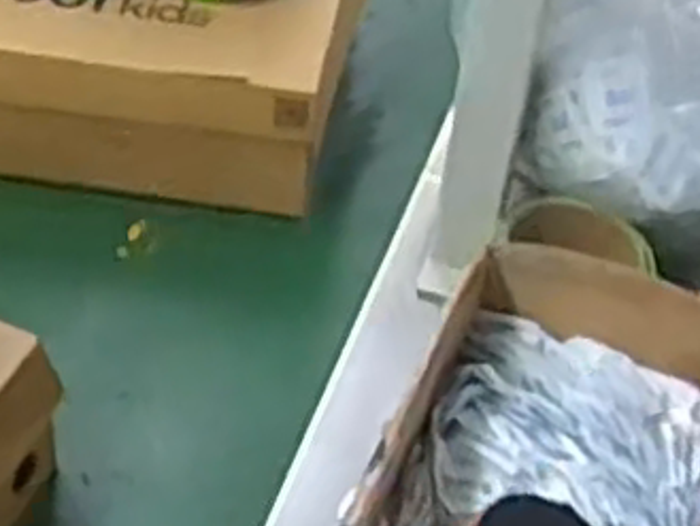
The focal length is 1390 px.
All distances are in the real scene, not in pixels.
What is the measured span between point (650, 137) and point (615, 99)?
29 millimetres

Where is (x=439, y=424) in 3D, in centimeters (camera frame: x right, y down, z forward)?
(4.8, 8.7, 74.9)

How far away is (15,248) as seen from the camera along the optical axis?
0.919 m

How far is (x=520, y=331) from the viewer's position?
79.8cm

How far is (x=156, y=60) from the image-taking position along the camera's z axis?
87.5cm

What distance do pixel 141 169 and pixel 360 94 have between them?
211 mm

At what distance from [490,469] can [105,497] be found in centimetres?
21.8

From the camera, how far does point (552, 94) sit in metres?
0.808

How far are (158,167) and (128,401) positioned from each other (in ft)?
0.550

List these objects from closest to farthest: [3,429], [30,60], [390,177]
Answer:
[3,429] → [30,60] → [390,177]

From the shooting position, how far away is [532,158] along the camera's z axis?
2.772 ft

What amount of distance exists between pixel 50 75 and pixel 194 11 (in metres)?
0.104

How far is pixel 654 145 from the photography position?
2.560ft

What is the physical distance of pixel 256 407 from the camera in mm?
822

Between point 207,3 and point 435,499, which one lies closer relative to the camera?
point 435,499

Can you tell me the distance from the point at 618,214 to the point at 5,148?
0.405 meters

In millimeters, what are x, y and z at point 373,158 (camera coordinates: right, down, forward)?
(17, -74, 996)

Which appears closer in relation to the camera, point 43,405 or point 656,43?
point 43,405

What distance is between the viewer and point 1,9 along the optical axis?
0.893 m

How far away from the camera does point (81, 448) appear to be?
0.807 metres

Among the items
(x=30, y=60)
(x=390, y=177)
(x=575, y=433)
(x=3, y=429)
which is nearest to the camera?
(x=3, y=429)

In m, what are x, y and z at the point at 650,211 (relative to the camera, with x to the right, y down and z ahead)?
(0.171, -0.029, 0.805)

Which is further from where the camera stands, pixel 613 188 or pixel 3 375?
pixel 613 188
